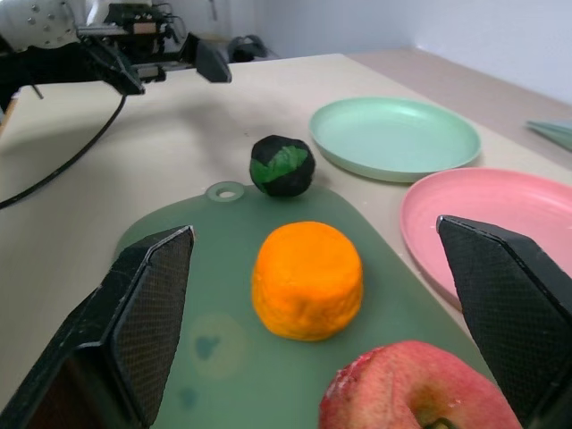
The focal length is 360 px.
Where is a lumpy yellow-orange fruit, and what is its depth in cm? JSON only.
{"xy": [308, 274], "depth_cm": 20.3}
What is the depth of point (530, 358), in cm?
6.6
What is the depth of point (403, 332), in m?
0.220
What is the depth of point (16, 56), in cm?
29.5
